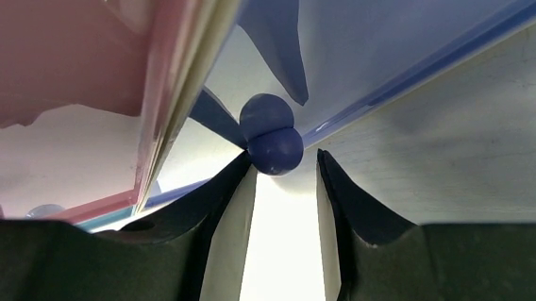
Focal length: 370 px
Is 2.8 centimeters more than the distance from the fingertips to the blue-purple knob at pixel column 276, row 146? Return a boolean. true
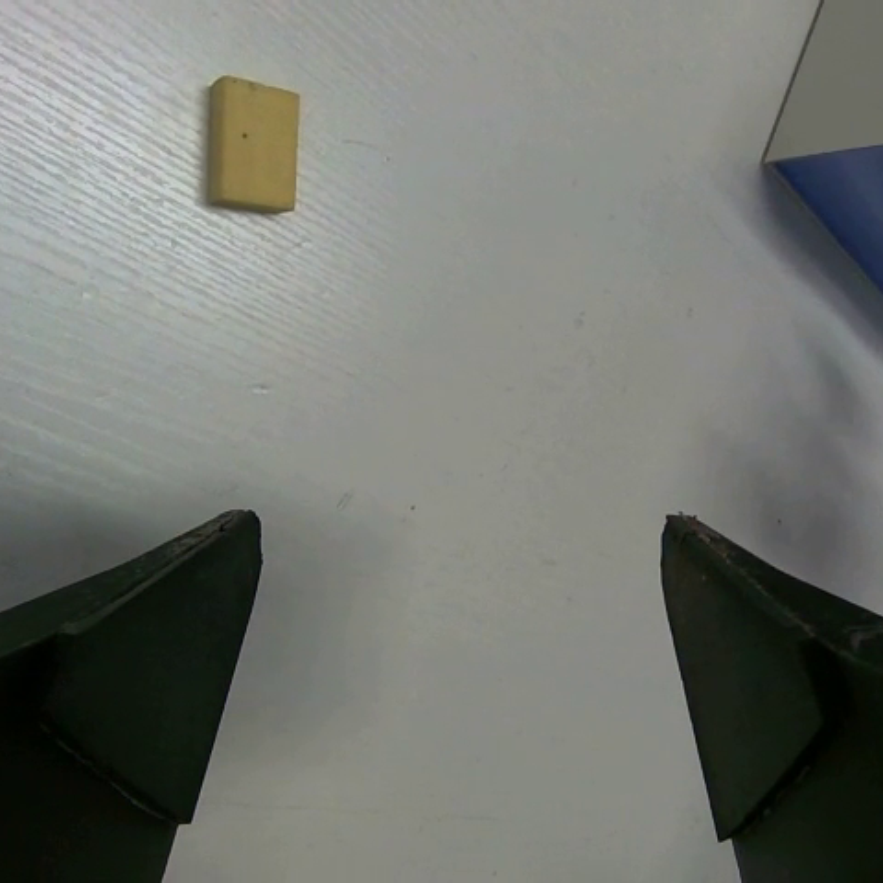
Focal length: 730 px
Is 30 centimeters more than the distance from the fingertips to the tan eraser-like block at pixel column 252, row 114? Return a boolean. true
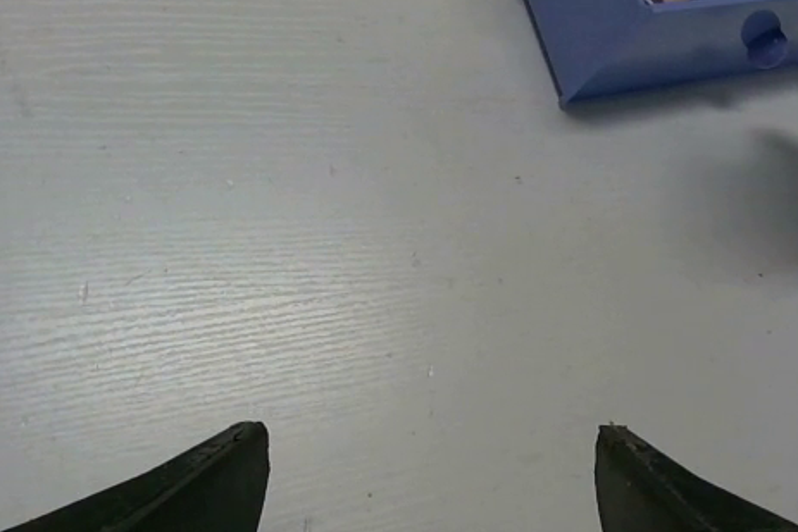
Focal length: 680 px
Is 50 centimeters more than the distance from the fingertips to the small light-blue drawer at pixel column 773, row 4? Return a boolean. true
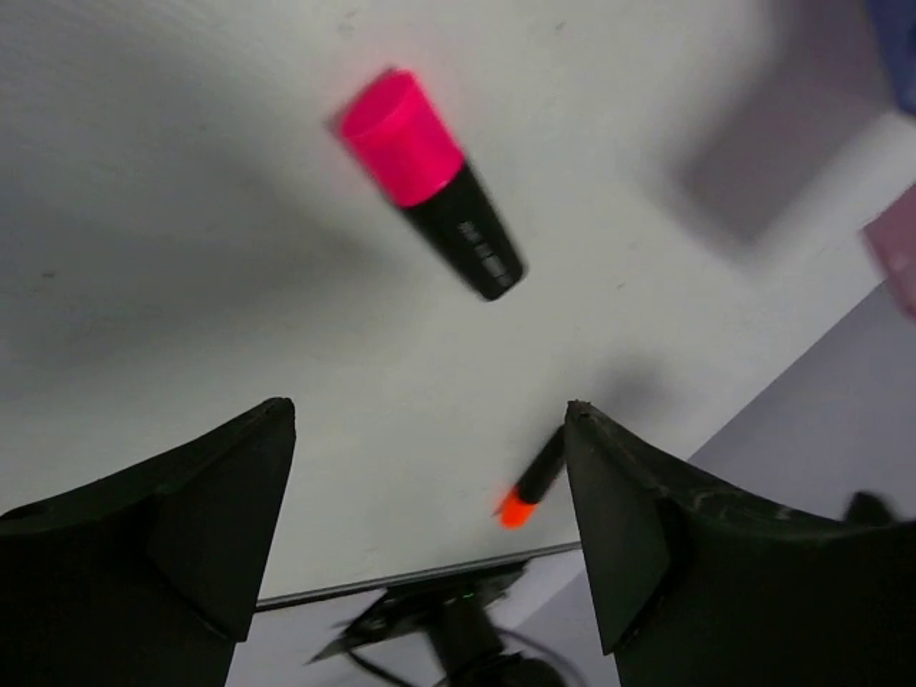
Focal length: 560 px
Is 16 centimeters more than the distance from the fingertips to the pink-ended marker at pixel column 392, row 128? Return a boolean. true
